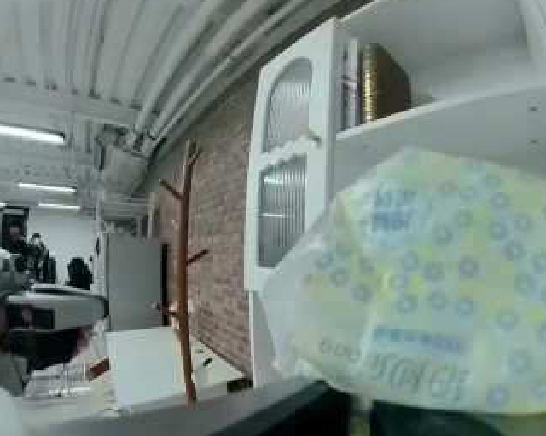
> what is distance of the surface at (302,389) to the camera
8.2 cm.
> What's the camera depth reading for the surface at (265,263)?
62.1 cm.
> What is the depth value of the surface at (391,290)?
7.3 cm.
